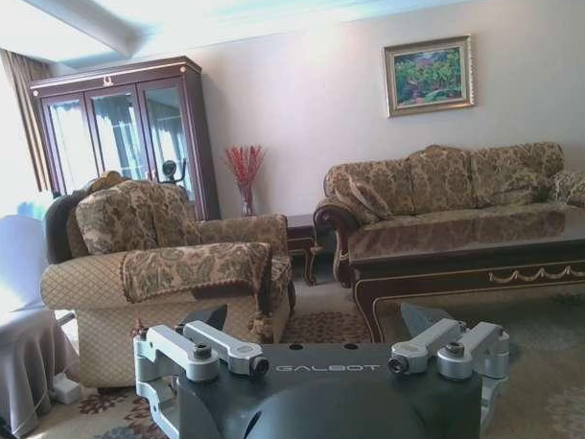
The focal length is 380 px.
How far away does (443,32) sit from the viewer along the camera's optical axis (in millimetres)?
3497

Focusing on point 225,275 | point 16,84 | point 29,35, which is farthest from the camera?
point 16,84

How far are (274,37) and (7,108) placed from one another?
2520 millimetres

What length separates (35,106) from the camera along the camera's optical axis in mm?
3635

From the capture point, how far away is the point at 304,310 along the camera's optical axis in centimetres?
259.9

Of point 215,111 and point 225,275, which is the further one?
point 215,111

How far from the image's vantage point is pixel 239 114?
3.805 m

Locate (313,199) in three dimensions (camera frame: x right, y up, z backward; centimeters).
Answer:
(20.8, 19.7, -382.7)

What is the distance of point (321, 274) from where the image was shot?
344.1cm

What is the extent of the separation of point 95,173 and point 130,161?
32.9 cm

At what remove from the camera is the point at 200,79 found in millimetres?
3796

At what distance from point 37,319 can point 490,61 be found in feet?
13.055

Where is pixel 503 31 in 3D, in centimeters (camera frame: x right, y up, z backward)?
(193.4, 172.5, -343.6)

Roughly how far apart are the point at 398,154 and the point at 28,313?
3.163m

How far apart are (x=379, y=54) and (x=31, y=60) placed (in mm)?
3387

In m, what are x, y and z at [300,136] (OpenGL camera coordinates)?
(0.081, 0.822, -3.767)

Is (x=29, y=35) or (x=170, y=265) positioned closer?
(x=170, y=265)

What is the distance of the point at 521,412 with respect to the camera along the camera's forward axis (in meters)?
1.321

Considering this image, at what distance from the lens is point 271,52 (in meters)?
3.695

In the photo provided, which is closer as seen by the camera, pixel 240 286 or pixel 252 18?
pixel 240 286

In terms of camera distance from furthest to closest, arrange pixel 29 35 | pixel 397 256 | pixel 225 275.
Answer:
1. pixel 29 35
2. pixel 397 256
3. pixel 225 275

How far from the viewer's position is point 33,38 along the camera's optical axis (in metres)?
3.241

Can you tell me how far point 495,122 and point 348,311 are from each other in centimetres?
241.5
